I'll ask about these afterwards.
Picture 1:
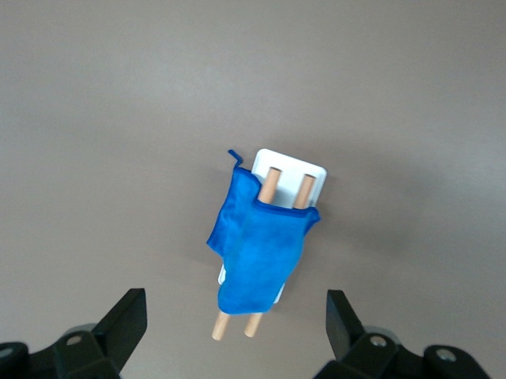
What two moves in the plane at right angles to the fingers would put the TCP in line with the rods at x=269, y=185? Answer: right by 25 millimeters, up by 55 millimeters
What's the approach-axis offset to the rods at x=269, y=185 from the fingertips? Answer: 183 millimeters
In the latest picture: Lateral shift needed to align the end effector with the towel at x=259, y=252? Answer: right by 15 millimeters
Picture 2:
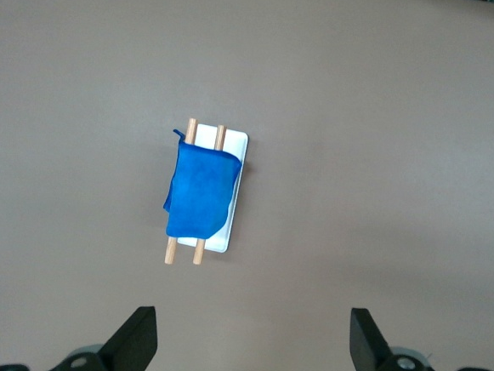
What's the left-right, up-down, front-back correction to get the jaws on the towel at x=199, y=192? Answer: left by 112 millimeters, up by 47 millimeters, forward by 380 millimeters
